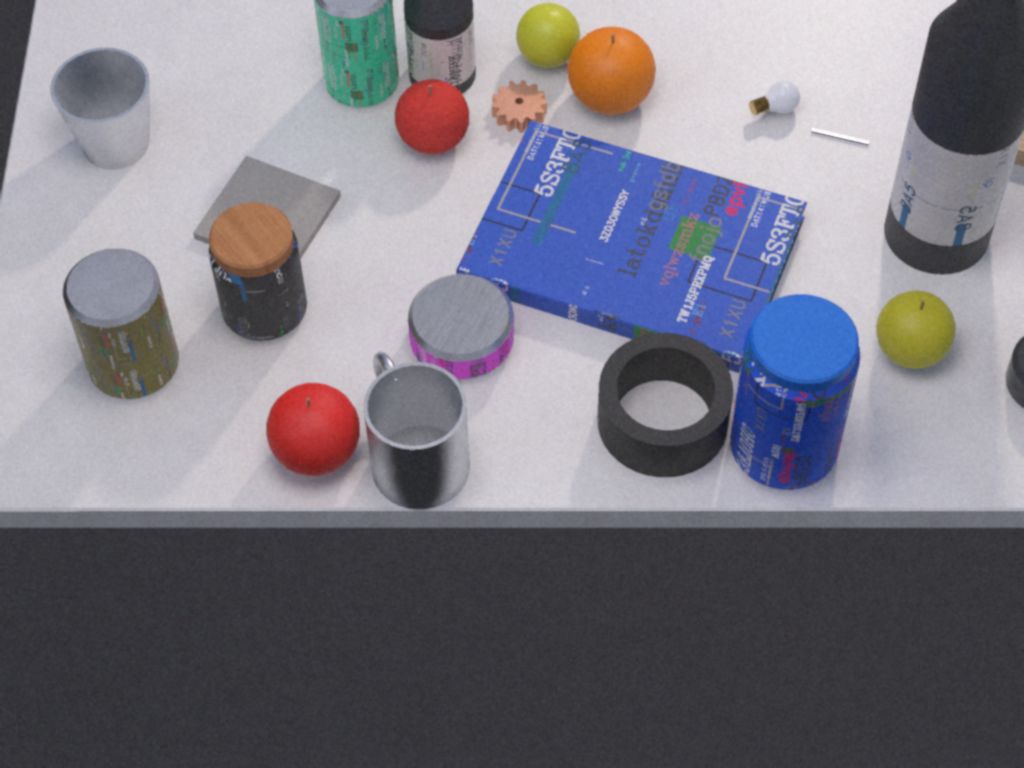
Can you tell me which is farther away, the cup @ [105, 96] or the spot at pixel [778, 382]?
[A] the spot at pixel [778, 382]
[B] the cup @ [105, 96]
[B] the cup @ [105, 96]

Let me know the depth of the book @ [633, 241].
[A] 61 centimetres
[B] 102 centimetres
[C] 282 centimetres
[D] 170 centimetres
[D] 170 centimetres

Is the can @ [461, 325] nearer the camera than the spot at pixel [783, 657], or is it the reverse?
[A] the can @ [461, 325]
[B] the spot at pixel [783, 657]
[A] the can @ [461, 325]

